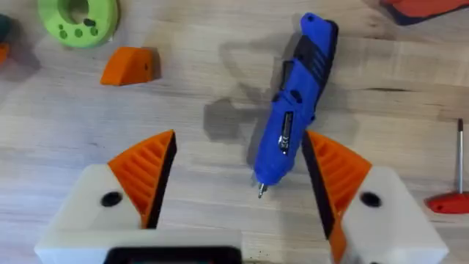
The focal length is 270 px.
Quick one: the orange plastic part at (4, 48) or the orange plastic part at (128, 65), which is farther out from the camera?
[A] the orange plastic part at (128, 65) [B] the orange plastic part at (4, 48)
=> B
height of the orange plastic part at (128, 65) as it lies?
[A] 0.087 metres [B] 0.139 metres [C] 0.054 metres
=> A
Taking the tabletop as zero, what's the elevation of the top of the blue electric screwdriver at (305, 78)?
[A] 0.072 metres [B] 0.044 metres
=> B
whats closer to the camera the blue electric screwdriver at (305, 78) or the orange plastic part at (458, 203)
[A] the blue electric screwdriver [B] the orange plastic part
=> A
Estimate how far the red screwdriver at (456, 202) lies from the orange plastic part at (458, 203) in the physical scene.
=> 0.002 metres.
